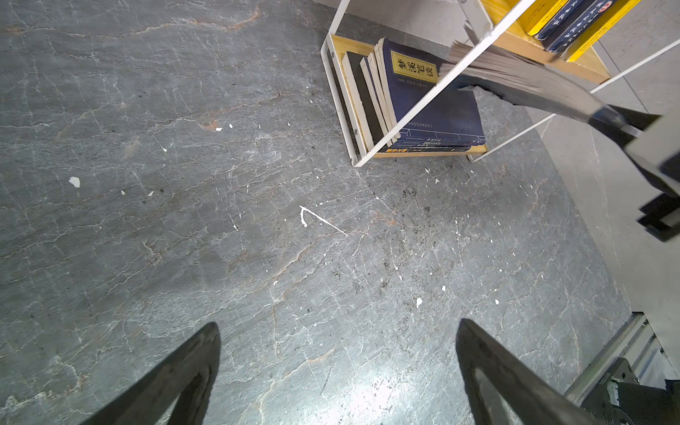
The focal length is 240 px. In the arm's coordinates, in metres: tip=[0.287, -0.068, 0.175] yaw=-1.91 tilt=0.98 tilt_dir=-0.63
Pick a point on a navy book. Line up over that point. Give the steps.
Navy book: at (577, 22)
Where the gripper would land: (272, 332)
Gap right in the image ~ 0.185 m
Gap up in the image ~ 0.213 m
Image right, in the arm's axes = (cos(yaw), sin(yaw)) = (cos(-1.91), sin(-1.91)) = (-0.333, -0.943)
Image up, in the arm's axes = (-sin(yaw), cos(yaw)) = (0.943, -0.333)
Move = gap right * image right + gap up * image up = 0.185 * (-0.333, -0.943) + 0.213 * (0.943, -0.333) = (0.139, -0.245) m
Target = tip + move = (0.287, -0.068) + (0.139, -0.245) = (0.426, -0.313) m
Length of the move = sqrt(0.139**2 + (-0.245)**2) = 0.282 m
Lined up to begin with (within 0.02 m)? 0.282 >= 0.02, so no
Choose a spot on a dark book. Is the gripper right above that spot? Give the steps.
Dark book: at (551, 22)
Where the gripper would land: (272, 332)
Gap right in the image ~ 0.169 m
Gap up in the image ~ 0.218 m
Image right, in the arm's axes = (cos(yaw), sin(yaw)) = (cos(-1.91), sin(-1.91)) = (-0.333, -0.943)
Image up, in the arm's axes = (-sin(yaw), cos(yaw)) = (0.943, -0.333)
Move = gap right * image right + gap up * image up = 0.169 * (-0.333, -0.943) + 0.218 * (0.943, -0.333) = (0.149, -0.232) m
Target = tip + move = (0.287, -0.068) + (0.149, -0.232) = (0.436, -0.300) m
Length of the move = sqrt(0.149**2 + (-0.232)**2) = 0.276 m
Lined up (within 0.02 m)? 0.276 >= 0.02, so no
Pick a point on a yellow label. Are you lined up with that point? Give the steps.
Yellow label: at (409, 67)
Where the gripper would land: (272, 332)
Gap right in the image ~ 0.140 m
Gap up in the image ~ 0.312 m
Image right, in the arm's axes = (cos(yaw), sin(yaw)) = (cos(-1.91), sin(-1.91)) = (-0.333, -0.943)
Image up, in the arm's axes = (-sin(yaw), cos(yaw)) = (0.943, -0.333)
Move = gap right * image right + gap up * image up = 0.140 * (-0.333, -0.943) + 0.312 * (0.943, -0.333) = (0.248, -0.236) m
Target = tip + move = (0.287, -0.068) + (0.248, -0.236) = (0.535, -0.304) m
Length of the move = sqrt(0.248**2 + (-0.236)**2) = 0.342 m
Lined up (within 0.02 m)? 0.342 >= 0.02, so no
